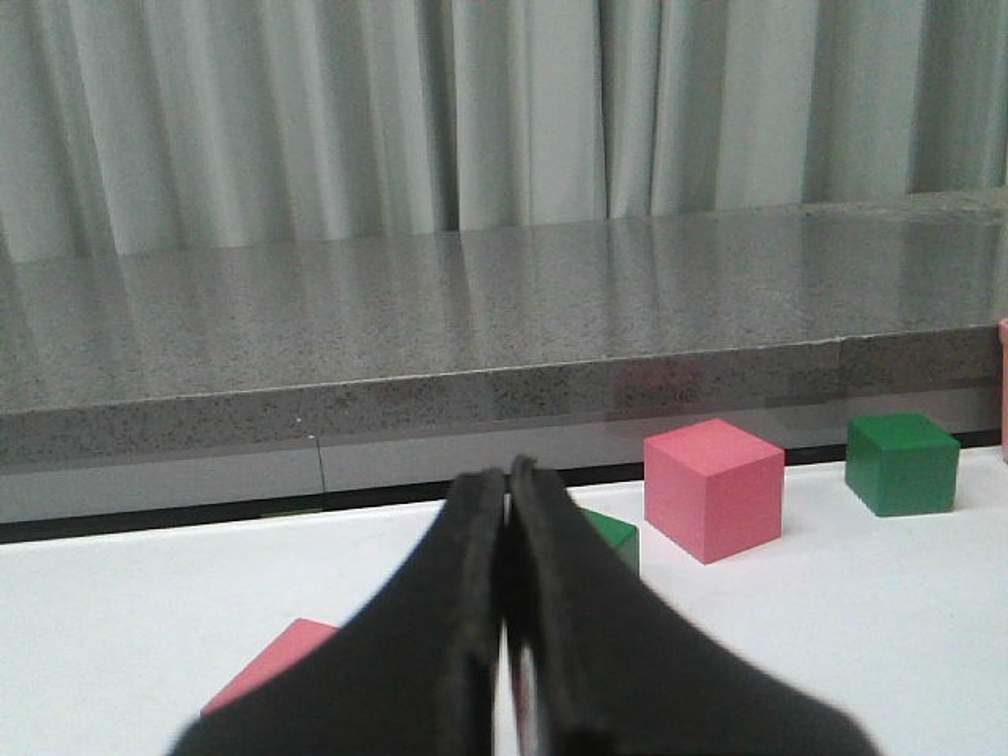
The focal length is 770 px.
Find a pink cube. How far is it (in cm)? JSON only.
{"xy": [712, 476], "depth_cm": 44.7}
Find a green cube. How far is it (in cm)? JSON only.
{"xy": [901, 457], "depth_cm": 48.4}
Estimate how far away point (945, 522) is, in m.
0.488
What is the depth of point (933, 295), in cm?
62.4
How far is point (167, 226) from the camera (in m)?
1.137
